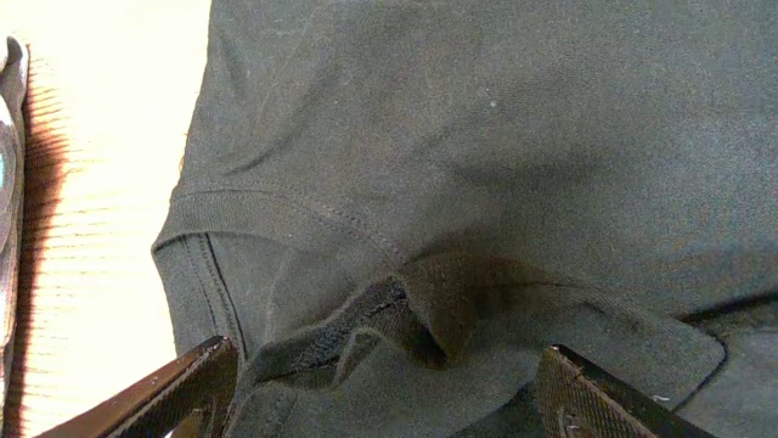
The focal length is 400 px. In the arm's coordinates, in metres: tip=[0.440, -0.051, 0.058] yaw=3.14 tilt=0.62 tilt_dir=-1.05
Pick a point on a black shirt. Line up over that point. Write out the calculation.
Black shirt: at (488, 145)
Where the gripper would land: (437, 323)
Error right in the image ≈ 0.018 m
Error up in the image ≈ 0.067 m
Image right, in the arm's axes = (cos(yaw), sin(yaw)) = (cos(3.14), sin(3.14)) = (-1.000, 0.002)
Image up, in the arm's axes = (-sin(yaw), cos(yaw)) = (-0.002, -1.000)
Move = error right × image right + error up × image up = 0.018 × (-1.000, 0.002) + 0.067 × (-0.002, -1.000) = (-0.018, -0.067) m
Goal = tip + move = (0.440, -0.051) + (-0.018, -0.067) = (0.422, -0.118) m
Length of the move = √((-0.018)² + (-0.067)²) = 0.069 m
Already lined up (within 0.02 m)? 0.069 ≥ 0.02, so no
